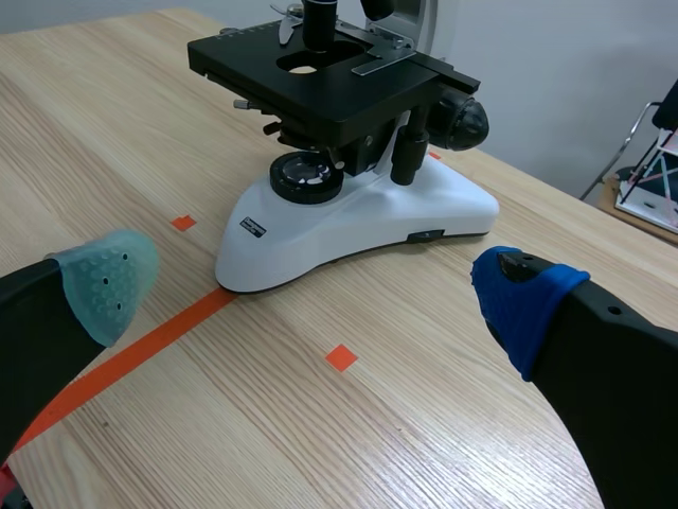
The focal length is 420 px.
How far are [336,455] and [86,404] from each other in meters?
0.179

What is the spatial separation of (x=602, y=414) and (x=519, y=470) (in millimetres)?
263

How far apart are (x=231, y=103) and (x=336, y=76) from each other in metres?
0.384

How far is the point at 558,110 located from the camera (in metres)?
1.304

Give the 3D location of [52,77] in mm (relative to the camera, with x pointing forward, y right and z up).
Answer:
(594, -426, 253)

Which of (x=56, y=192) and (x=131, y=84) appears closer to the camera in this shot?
(x=56, y=192)

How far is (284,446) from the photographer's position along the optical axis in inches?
11.22

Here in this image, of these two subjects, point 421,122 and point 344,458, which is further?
point 421,122

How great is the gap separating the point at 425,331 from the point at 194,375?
0.195m

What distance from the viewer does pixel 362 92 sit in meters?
0.260

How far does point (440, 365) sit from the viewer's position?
34.6 cm

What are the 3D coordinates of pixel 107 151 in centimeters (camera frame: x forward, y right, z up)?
(49.0, -28.4, 12.1)

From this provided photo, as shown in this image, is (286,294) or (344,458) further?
(286,294)

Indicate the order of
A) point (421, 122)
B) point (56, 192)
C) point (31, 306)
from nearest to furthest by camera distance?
1. point (31, 306)
2. point (421, 122)
3. point (56, 192)

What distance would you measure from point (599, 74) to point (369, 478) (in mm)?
1400

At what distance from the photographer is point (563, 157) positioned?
4.609ft

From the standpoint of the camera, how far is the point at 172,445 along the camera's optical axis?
276 mm

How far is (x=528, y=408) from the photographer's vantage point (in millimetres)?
328

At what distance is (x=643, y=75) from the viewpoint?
1243 mm

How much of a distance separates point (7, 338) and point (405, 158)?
1.010 feet

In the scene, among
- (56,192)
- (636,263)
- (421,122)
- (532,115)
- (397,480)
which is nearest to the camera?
(397,480)

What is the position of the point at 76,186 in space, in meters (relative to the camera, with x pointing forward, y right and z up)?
(0.441, -0.290, 0.071)

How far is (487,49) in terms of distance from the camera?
118.4 cm
